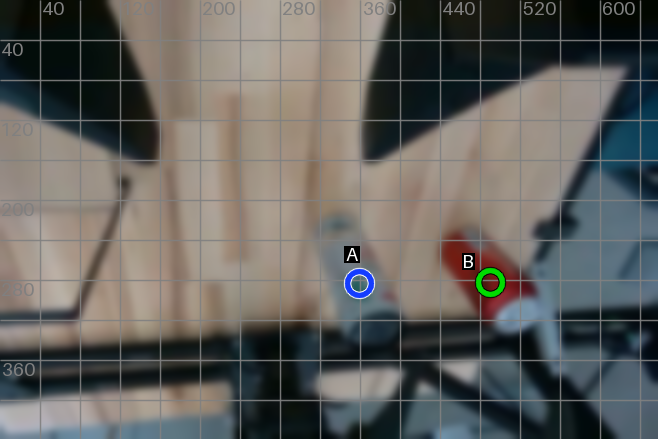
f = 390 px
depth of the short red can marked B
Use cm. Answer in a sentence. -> Judging by eye, the short red can marked B is 43.5 centimetres from the camera.
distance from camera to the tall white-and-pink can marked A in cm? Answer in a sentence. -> The z-distance from the camera to the tall white-and-pink can marked A is 36.6 centimetres.
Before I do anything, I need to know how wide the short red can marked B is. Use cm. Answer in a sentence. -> Width-wise, the short red can marked B comes in at 6.4 centimetres.
